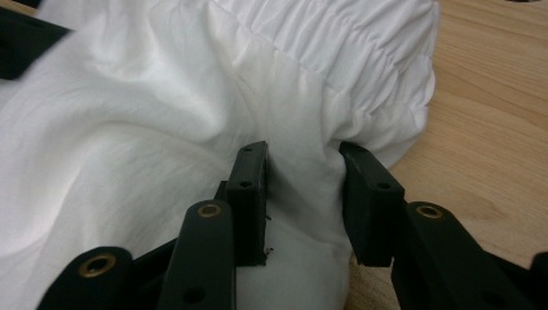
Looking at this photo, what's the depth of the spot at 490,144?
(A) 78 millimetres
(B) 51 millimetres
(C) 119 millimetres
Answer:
C
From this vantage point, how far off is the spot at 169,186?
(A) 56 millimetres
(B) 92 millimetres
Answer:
B
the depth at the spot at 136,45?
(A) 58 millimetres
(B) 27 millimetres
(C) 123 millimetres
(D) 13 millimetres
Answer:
C
